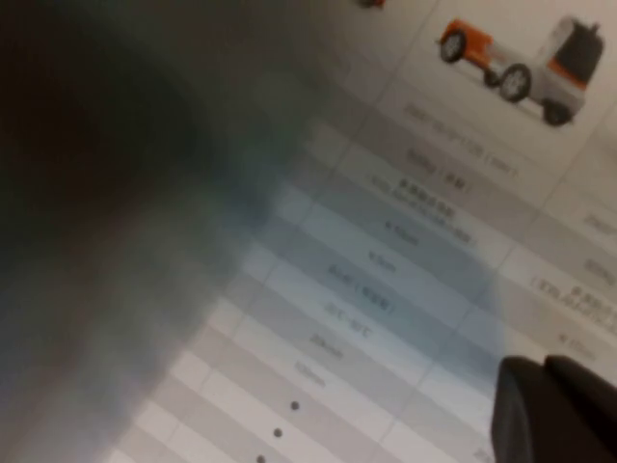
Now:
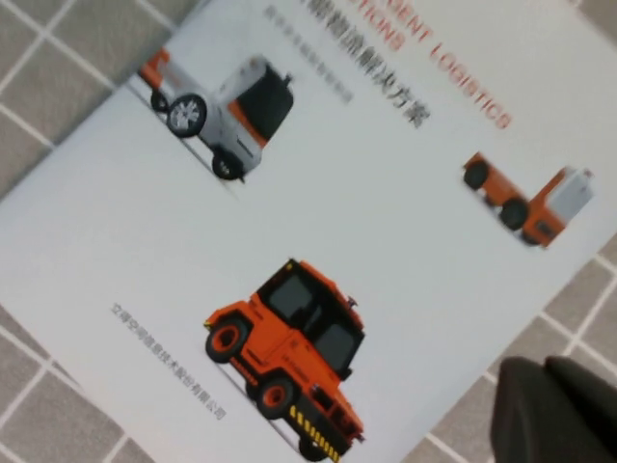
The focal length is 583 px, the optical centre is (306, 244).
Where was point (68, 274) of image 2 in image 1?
out of view
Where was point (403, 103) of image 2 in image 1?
out of view
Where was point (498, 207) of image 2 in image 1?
out of view
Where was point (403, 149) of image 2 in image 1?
out of view
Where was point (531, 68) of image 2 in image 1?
out of view
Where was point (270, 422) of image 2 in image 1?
out of view
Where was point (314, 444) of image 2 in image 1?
out of view
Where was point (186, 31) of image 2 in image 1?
out of view
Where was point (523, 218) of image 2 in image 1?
out of view
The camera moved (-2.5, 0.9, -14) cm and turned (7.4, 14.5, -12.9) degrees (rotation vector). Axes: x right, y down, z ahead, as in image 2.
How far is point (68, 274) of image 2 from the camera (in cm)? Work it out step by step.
In image 1: out of view, so can't triangulate
Depth ≈ 27.2 cm
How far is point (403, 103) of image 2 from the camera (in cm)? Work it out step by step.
In image 1: out of view, so can't triangulate
Depth ≈ 29.0 cm
